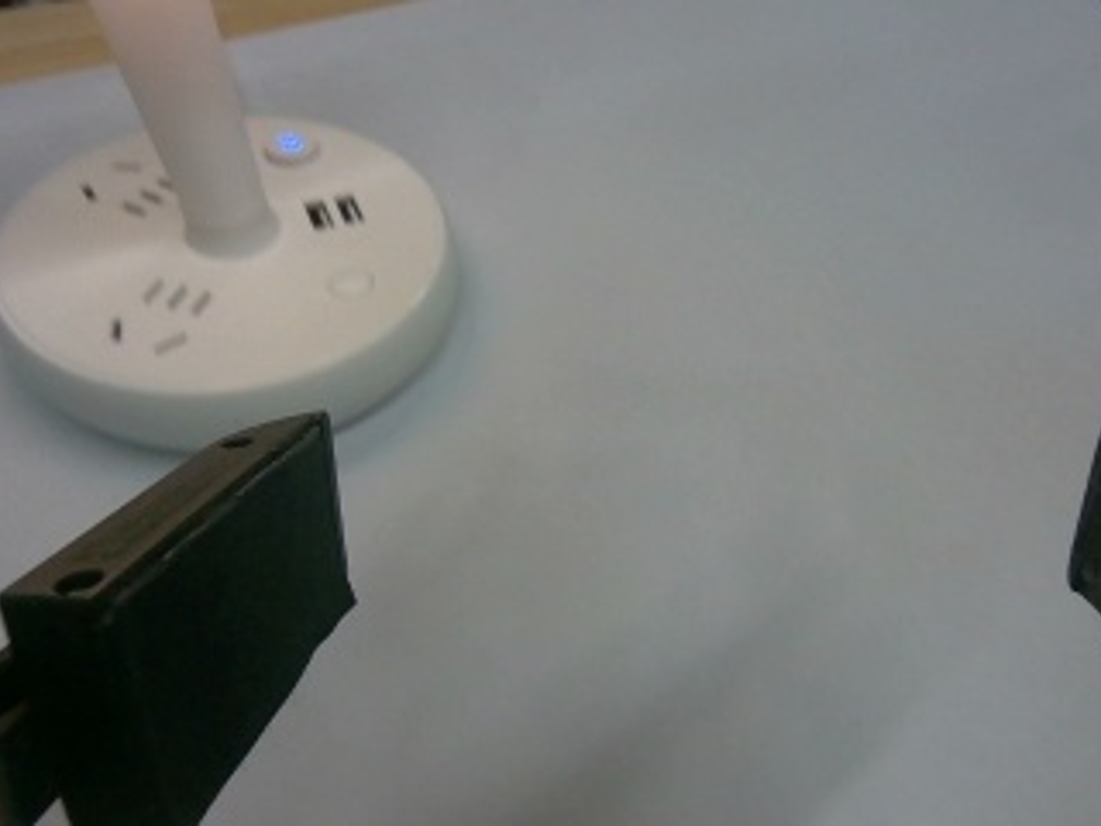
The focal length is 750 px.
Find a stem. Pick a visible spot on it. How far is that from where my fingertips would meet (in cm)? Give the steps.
Where the fingertips would meet: at (703, 426), depth: about 11.2 cm
Stem: at (184, 118), depth: about 16.9 cm
Forward = object depth - fingertip depth = 16.9 - 11.2 = 5.7 cm
Right of the fingertips: about -11.3 cm
Down from the fingertips: about -6.9 cm
Total distance = sqrt(forward^2 + right^2 + down^2) = sqrt(5.7^2 + (-11.3)^2 + (-6.9)^2) = 14.4 cm
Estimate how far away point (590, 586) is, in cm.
19.3
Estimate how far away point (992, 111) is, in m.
0.38
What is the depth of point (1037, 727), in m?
0.19
